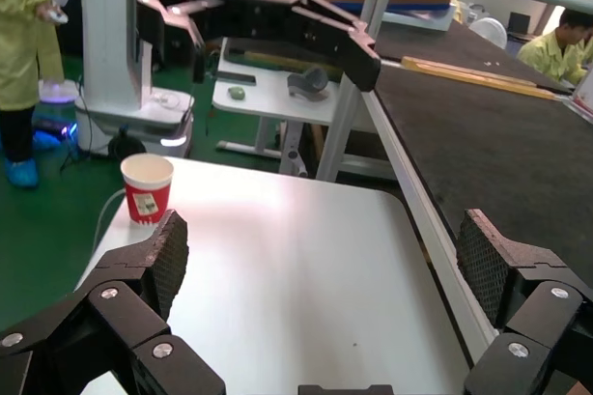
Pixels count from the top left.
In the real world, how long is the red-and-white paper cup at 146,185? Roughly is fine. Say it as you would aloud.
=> thirteen centimetres
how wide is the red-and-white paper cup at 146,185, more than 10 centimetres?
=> no
